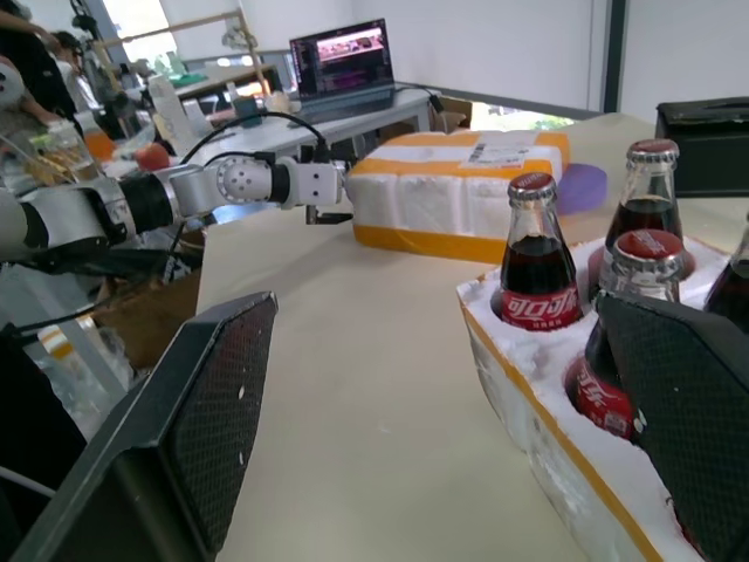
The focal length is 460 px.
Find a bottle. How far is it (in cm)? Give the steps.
Location: (536, 299)
Endpoints: (518, 177), (539, 330)
Span in pixels = √((539 − 518)² + (330 − 177)²) = 154 px
Real span ≈ 9.7 cm
Depth = focal length × real span / span in pixels = 460 × 9.7 / 154 = 29.0 cm
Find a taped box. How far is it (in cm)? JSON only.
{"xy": [427, 193], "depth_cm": 52.2}
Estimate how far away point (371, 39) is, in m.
1.647
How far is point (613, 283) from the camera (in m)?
0.214
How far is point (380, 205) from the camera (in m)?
0.561
